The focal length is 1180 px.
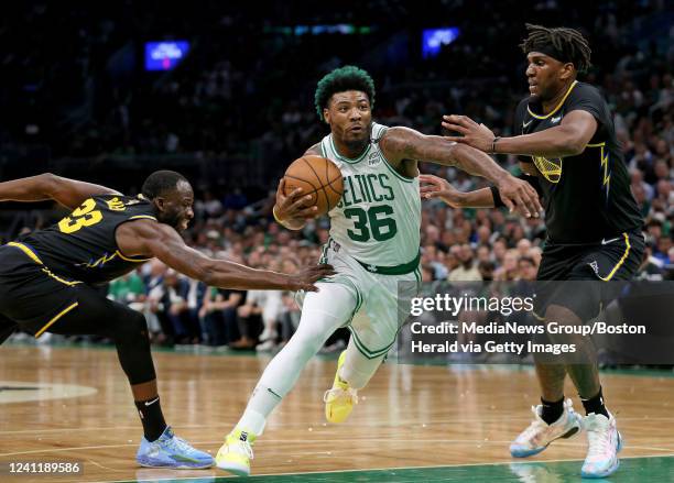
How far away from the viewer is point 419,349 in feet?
34.9

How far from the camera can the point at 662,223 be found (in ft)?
50.0

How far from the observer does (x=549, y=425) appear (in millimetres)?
7492

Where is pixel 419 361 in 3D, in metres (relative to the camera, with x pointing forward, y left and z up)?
(16.33, -1.13, -1.66)

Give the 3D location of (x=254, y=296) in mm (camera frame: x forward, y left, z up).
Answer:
(18547, 1289, -865)

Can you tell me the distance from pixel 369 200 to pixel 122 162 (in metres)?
21.1

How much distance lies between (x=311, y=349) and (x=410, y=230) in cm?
109

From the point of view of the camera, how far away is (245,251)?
2067cm

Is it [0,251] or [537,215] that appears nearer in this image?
[537,215]

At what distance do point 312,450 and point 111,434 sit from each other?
168cm

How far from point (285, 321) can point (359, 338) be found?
1086 centimetres

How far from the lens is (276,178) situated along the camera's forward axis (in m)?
25.0

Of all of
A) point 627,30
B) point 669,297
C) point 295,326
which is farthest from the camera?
point 627,30

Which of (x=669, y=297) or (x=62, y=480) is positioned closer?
(x=62, y=480)

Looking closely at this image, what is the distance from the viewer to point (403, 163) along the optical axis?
23.4 ft

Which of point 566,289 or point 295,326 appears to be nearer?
point 566,289

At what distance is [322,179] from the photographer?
6.86 meters

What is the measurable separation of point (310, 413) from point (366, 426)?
0.99 m

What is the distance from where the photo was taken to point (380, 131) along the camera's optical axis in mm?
7188

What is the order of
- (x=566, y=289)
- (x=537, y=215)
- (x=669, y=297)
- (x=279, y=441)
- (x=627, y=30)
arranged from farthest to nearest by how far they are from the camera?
(x=627, y=30)
(x=669, y=297)
(x=279, y=441)
(x=566, y=289)
(x=537, y=215)

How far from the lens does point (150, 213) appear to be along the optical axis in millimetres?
6930

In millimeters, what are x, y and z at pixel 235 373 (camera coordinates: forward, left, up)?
(14469, 1248, -1620)

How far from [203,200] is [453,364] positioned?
10793mm
